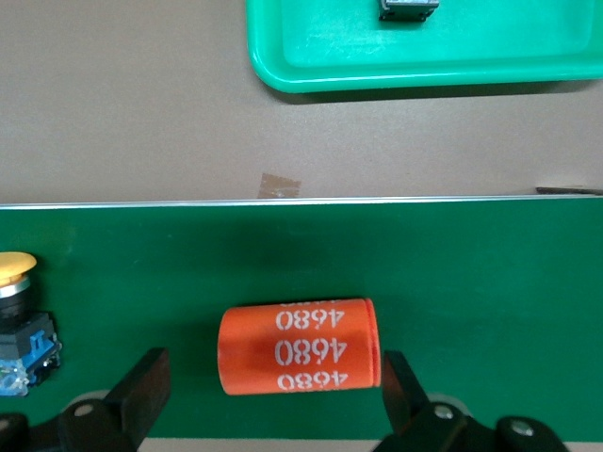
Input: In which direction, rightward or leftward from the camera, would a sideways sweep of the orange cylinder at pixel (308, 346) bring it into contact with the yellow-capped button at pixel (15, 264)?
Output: leftward
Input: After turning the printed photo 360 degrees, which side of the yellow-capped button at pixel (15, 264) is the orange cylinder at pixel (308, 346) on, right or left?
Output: right
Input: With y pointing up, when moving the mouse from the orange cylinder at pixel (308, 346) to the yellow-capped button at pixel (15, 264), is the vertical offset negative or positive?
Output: positive
